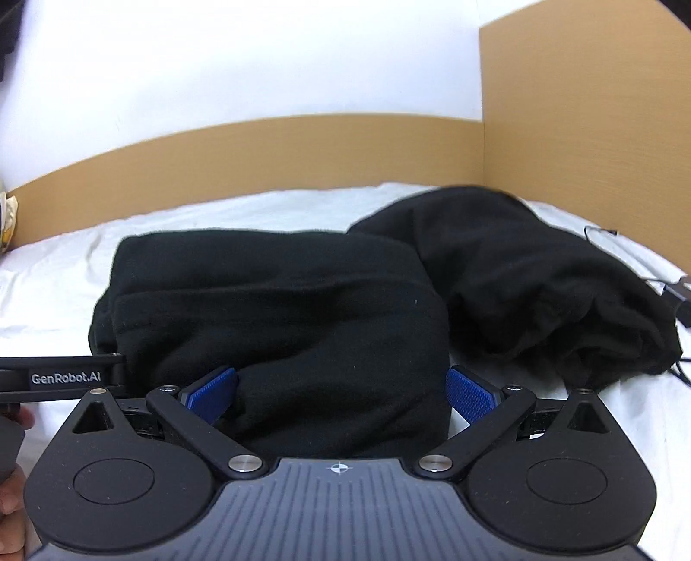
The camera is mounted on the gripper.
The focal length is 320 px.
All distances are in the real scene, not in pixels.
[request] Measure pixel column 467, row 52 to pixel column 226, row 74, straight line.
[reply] ~686 mm
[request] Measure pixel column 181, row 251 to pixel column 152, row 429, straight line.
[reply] ~81 mm
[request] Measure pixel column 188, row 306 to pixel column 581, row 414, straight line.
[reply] ~148 mm
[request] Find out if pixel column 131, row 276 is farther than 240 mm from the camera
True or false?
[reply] False
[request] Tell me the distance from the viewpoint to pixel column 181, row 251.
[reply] ~130 mm
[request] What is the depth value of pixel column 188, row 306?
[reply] ~123 mm
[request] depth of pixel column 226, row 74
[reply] ~606 mm
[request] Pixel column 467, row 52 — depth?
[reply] ~701 mm
